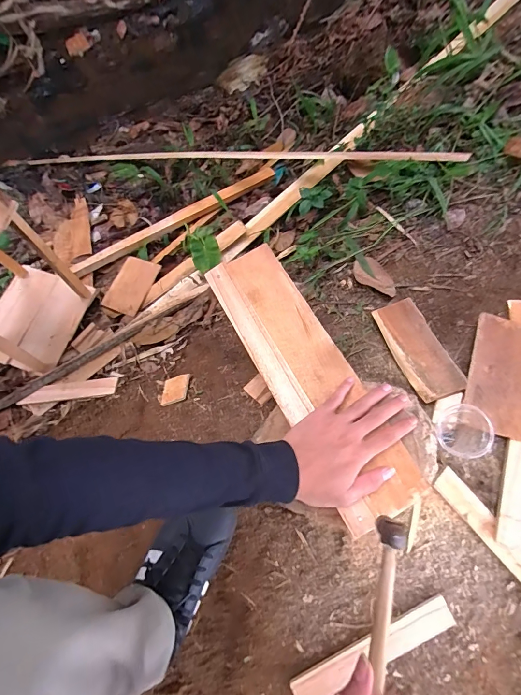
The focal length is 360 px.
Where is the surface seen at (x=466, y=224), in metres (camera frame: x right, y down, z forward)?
(0.407, -0.245, 0.710)

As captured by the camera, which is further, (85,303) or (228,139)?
(228,139)

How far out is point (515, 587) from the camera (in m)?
0.590

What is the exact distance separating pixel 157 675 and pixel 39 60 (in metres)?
2.125

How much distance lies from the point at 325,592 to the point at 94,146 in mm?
1550

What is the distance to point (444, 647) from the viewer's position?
0.553 meters

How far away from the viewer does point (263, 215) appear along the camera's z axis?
931 millimetres

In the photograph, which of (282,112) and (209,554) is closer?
(209,554)

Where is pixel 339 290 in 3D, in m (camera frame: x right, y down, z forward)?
(0.160, -0.118, 0.739)

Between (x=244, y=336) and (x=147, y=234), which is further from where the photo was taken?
(x=147, y=234)

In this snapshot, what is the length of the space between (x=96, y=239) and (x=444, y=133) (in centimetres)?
93.5

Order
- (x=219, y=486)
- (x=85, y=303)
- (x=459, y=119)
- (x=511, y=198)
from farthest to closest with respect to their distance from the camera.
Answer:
(x=85, y=303) > (x=459, y=119) > (x=511, y=198) > (x=219, y=486)

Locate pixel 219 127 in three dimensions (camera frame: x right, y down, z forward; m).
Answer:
(-0.140, -0.752, 1.207)

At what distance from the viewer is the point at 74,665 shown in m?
0.227

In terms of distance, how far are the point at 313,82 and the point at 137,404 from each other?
46.11 inches

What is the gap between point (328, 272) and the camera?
2.517ft

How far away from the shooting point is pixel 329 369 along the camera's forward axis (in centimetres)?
48.4

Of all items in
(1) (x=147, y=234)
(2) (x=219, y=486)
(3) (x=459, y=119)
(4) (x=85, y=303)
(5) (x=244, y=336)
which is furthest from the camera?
(1) (x=147, y=234)

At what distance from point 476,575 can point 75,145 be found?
5.713 ft

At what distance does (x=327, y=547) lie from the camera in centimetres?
56.4

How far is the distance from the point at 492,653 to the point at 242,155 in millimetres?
1155

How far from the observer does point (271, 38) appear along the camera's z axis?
59.77 inches

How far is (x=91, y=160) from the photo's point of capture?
1232mm
